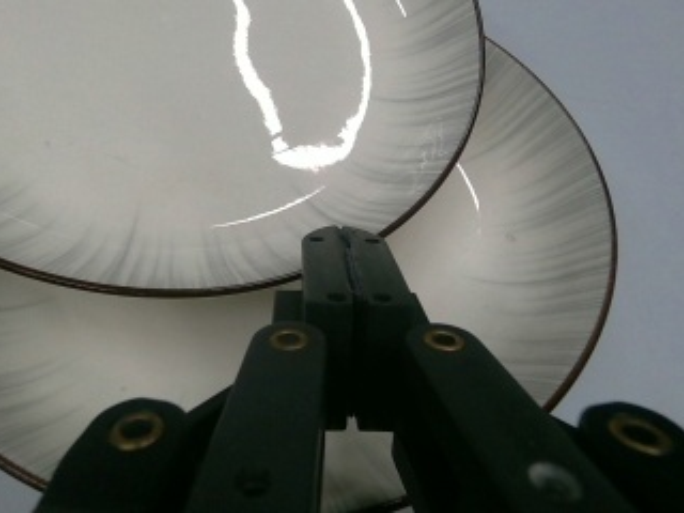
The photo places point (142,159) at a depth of 15 centimetres.
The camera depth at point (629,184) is 19 centimetres.
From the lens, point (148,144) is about 15 centimetres away.
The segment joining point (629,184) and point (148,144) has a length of 18 centimetres.
